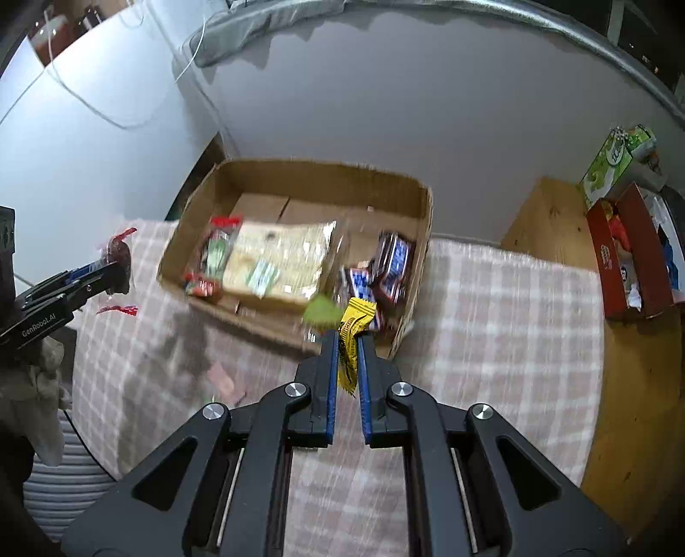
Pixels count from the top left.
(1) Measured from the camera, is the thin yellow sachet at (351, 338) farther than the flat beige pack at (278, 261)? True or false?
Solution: false
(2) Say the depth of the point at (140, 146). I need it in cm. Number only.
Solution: 42.3
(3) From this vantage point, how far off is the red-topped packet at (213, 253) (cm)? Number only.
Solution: 26.4
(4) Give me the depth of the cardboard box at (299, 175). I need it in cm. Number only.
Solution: 27.9
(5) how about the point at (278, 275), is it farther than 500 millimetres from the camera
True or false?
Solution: false
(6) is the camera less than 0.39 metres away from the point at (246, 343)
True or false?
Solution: true
